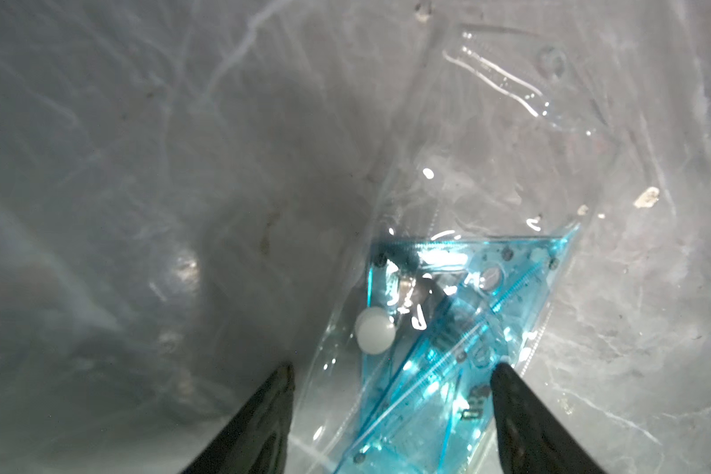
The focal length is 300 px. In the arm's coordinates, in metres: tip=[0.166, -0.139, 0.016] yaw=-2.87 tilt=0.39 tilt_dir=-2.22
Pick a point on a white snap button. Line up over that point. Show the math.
White snap button: at (375, 330)
Spot straight below the gripper: (391, 359)
Offset right in the picture ≈ -0.006 m
Offset up in the picture ≈ 0.013 m
Picture right, in the arm's axes = (cos(yaw), sin(yaw)) = (cos(-2.87), sin(-2.87)) = (-0.963, -0.268)
Picture up, in the arm's axes = (-sin(yaw), cos(yaw)) = (0.268, -0.963)
Move = offset right · picture right + offset up · picture up = -0.006 · (-0.963, -0.268) + 0.013 · (0.268, -0.963) = (0.009, -0.011) m
Target = tip + move = (0.166, -0.139) + (0.009, -0.011) = (0.175, -0.150) m
Distance to move = √(0.009² + (-0.011)²) = 0.014 m
Lined up already (within 0.02 m)? 0.014 < 0.02, so yes
